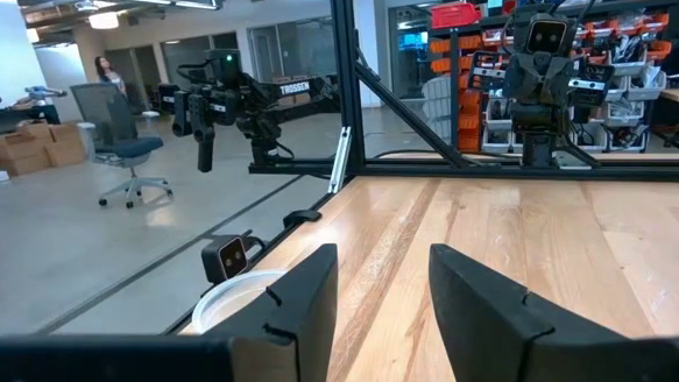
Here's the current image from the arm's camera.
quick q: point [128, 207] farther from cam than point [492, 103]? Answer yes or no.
Yes
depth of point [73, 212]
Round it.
About 12 feet
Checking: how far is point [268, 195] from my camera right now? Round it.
About 11 feet
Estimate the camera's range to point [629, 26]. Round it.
About 6 feet
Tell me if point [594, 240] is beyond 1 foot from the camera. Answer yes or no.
Yes
